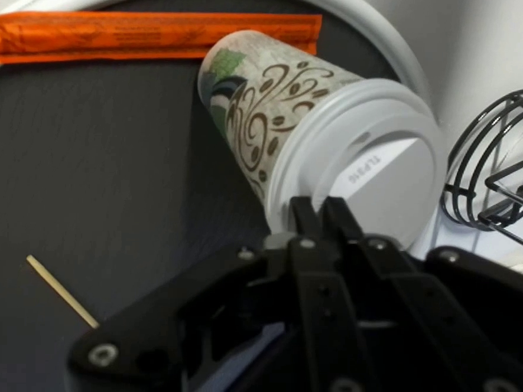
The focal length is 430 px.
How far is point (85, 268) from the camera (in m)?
0.305
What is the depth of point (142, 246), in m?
0.316
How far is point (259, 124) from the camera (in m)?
0.192
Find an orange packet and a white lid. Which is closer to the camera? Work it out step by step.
Orange packet: pixel (127, 35), depth ≈ 23.3 cm
White lid: pixel (393, 179), depth ≈ 17.5 cm
Compare the depths: 17.5 < 23.3
Closer to the camera: white lid
